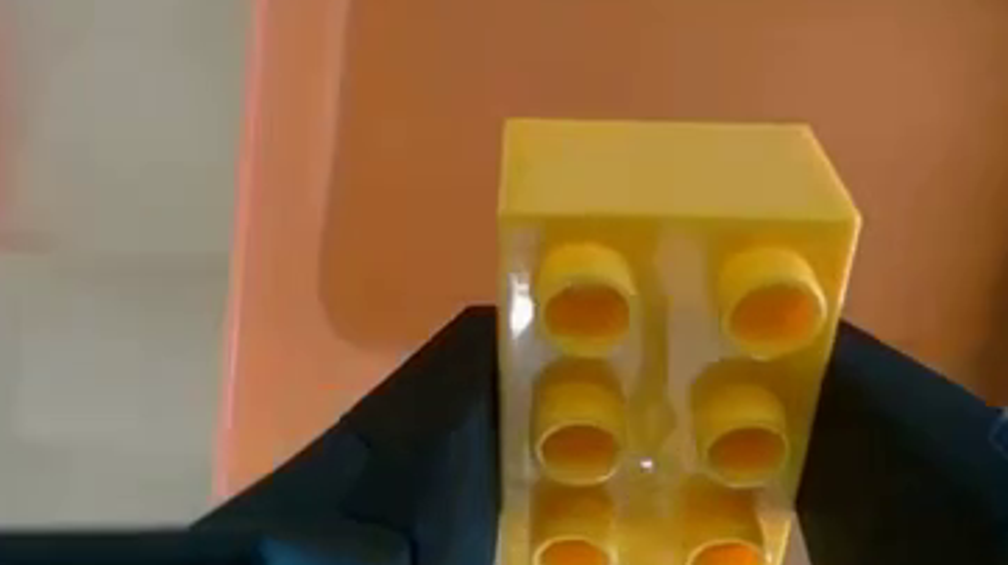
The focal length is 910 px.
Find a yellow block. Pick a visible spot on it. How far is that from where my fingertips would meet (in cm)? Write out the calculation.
Where the fingertips would meet: at (630, 371), depth ≈ 10.9 cm
Yellow block: at (680, 226), depth ≈ 8.1 cm
Ahead = object depth - fingertip depth = 8.1 - 10.9 = -2.8 cm
Right of the fingertips ≈ 0.2 cm
Down from the fingertips ≈ -1.8 cm
Distance = √(ahead² + right² + down²) = √((-2.8)² + 0.2² + (-1.8)²) = 3.3 cm
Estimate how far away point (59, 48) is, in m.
0.188
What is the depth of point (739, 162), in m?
0.090
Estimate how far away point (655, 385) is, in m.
0.088
